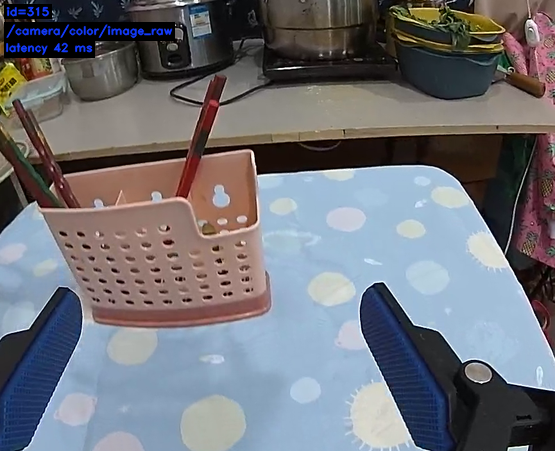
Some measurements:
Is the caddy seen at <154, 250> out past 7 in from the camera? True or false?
True.
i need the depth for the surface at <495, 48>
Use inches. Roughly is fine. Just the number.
24
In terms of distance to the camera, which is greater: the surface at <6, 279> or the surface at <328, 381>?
surface at <6, 279>
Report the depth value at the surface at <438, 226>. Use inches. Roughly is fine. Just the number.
18
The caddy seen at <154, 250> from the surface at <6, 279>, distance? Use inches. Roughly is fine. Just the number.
11
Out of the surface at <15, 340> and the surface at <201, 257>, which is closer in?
surface at <15, 340>
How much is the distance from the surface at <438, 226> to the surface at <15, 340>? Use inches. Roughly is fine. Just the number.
18
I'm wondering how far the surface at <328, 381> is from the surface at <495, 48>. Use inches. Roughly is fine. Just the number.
26
